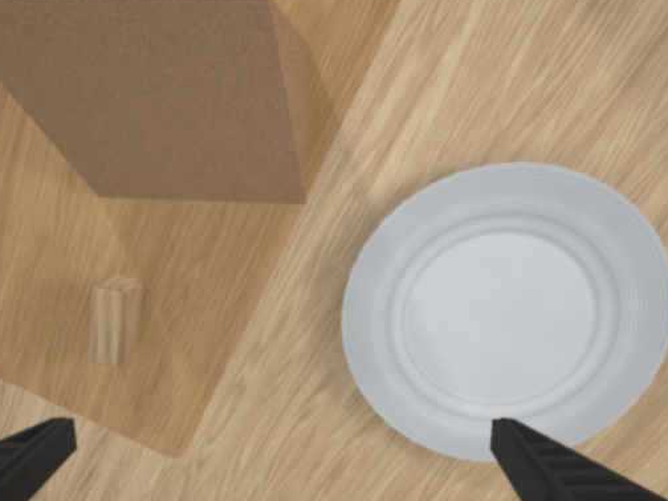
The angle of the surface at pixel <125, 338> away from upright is 1 degree.
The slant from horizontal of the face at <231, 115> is 47 degrees.
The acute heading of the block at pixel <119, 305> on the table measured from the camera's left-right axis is 77 degrees.
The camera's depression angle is 75 degrees.
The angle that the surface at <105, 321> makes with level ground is 0 degrees.
